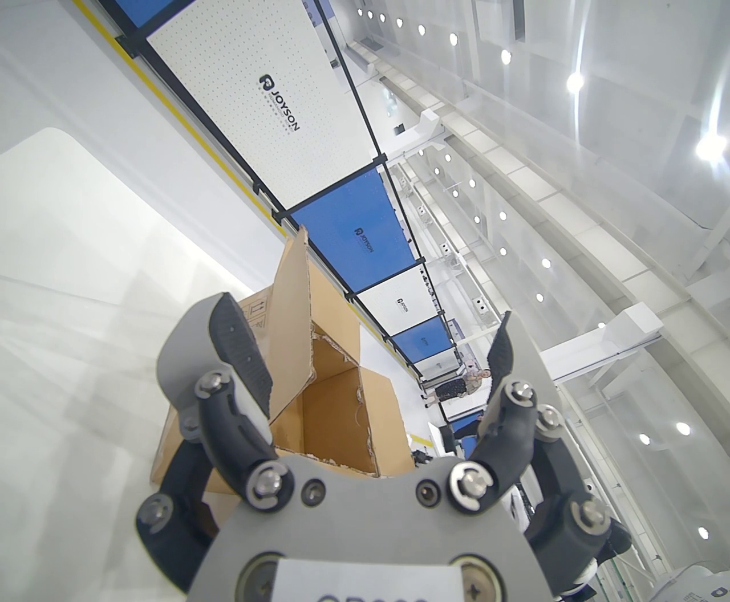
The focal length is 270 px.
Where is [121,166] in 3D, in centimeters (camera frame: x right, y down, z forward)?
(-114.1, -61.9, 117.0)

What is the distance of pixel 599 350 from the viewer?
475.5cm

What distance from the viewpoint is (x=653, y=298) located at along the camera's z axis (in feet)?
13.273

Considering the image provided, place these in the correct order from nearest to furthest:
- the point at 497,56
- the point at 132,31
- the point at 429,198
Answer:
the point at 132,31 < the point at 497,56 < the point at 429,198

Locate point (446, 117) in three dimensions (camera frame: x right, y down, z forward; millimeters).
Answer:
(1856, -4549, 6570)

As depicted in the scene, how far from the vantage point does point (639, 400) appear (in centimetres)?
494.4

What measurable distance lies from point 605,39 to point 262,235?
483.1 centimetres

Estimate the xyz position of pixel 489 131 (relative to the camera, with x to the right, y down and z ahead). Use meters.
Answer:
(2.685, -3.841, 6.018)

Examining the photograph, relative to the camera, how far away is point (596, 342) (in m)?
4.810

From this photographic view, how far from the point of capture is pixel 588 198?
459.5 cm

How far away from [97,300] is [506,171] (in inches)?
265.99

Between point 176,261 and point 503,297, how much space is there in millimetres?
7436

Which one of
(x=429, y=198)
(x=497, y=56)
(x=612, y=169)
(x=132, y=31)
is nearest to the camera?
(x=132, y=31)

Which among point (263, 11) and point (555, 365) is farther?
point (555, 365)

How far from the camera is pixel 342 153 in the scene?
2265mm

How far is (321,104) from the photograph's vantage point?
6.439 ft

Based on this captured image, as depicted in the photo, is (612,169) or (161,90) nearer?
(161,90)

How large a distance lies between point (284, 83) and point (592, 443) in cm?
812.6

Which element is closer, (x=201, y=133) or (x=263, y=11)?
(x=263, y=11)

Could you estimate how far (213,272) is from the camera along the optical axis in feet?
1.779

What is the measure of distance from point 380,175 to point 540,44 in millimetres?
4017

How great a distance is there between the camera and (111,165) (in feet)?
3.683

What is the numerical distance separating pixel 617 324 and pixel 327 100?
539.8cm
